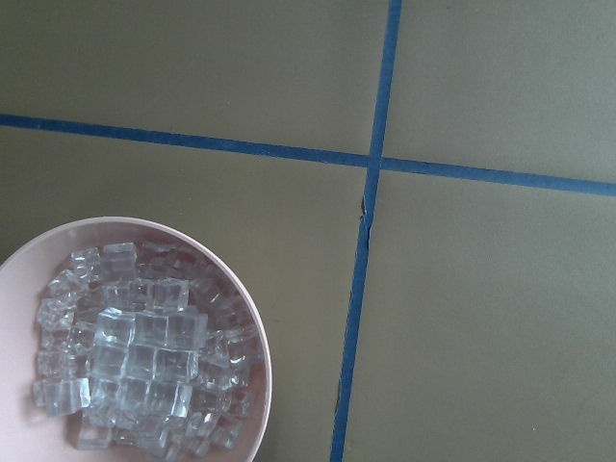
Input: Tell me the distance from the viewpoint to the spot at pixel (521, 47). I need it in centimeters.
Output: Roughly 36.1 centimeters.
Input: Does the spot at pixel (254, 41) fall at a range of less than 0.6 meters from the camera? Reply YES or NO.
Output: YES.
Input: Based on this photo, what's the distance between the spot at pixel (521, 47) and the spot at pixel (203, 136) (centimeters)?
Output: It's about 27.1 centimeters.
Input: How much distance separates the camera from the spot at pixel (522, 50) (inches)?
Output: It's 14.2 inches away.
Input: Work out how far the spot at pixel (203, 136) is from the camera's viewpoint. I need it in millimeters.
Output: Estimated at 376 millimeters.
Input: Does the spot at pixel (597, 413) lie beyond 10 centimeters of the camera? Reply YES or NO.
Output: YES.
